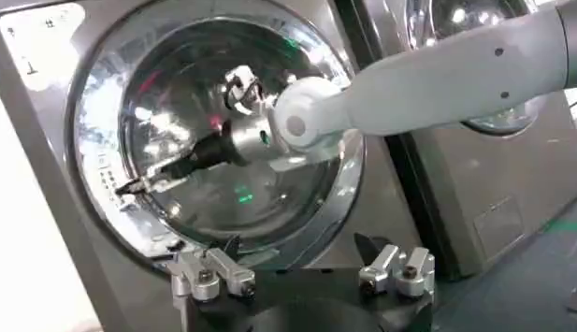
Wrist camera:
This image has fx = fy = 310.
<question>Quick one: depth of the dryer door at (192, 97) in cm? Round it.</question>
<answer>57cm</answer>
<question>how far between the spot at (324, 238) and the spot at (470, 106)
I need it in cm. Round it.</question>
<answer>37cm</answer>
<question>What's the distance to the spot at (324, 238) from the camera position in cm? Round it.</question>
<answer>60cm</answer>
